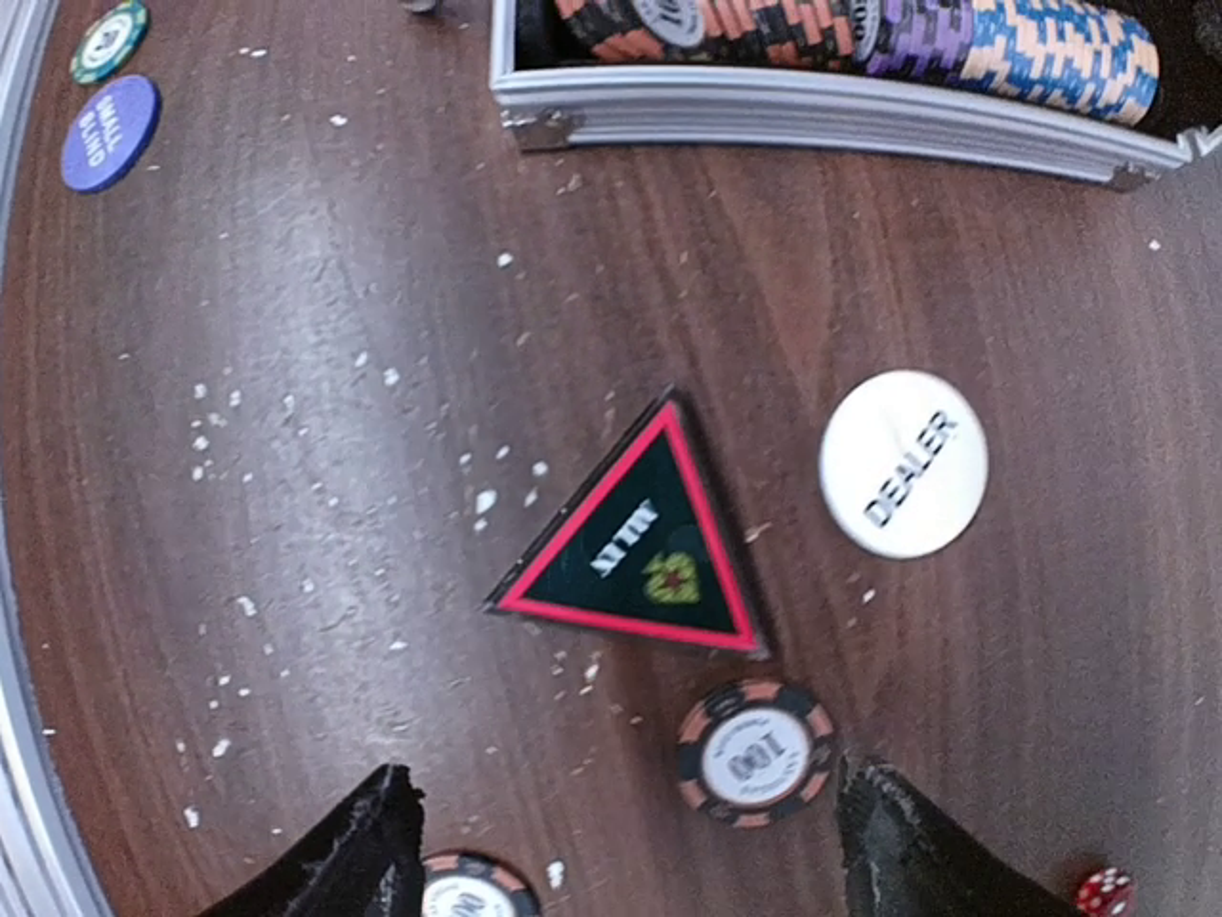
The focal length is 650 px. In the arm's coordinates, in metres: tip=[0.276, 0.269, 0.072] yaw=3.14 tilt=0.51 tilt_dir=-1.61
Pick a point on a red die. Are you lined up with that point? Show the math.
Red die: at (1110, 893)
Going straight down, the gripper lands at: (625, 698)
Error right in the picture ≈ 0.161 m
Error up in the picture ≈ -0.090 m
Picture right, in the arm's axes = (cos(yaw), sin(yaw)) = (cos(3.14), sin(3.14)) = (-1.000, 0.002)
Picture up, in the arm's axes = (-sin(yaw), cos(yaw)) = (-0.002, -1.000)
Move = error right * picture right + error up * picture up = 0.161 * (-1.000, 0.002) + (-0.090) * (-0.002, -1.000) = (-0.161, 0.090) m
Target = tip + move = (0.276, 0.269) + (-0.161, 0.090) = (0.115, 0.359) m
Length of the move = sqrt((-0.161)^2 + 0.090^2) = 0.184 m
Lined up (within 0.02 m)? 0.184 >= 0.02, so no
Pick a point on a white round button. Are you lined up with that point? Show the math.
White round button: at (905, 449)
Going straight down, the gripper lands at: (625, 698)
Error right in the picture ≈ 0.072 m
Error up in the picture ≈ 0.060 m
Picture right, in the arm's axes = (cos(yaw), sin(yaw)) = (cos(3.14), sin(3.14)) = (-1.000, 0.002)
Picture up, in the arm's axes = (-sin(yaw), cos(yaw)) = (-0.002, -1.000)
Move = error right * picture right + error up * picture up = 0.072 * (-1.000, 0.002) + 0.060 * (-0.002, -1.000) = (-0.072, -0.060) m
Target = tip + move = (0.276, 0.269) + (-0.072, -0.060) = (0.204, 0.209) m
Length of the move = sqrt((-0.072)^2 + (-0.060)^2) = 0.094 m
Lined up (within 0.02 m)? 0.094 >= 0.02, so no
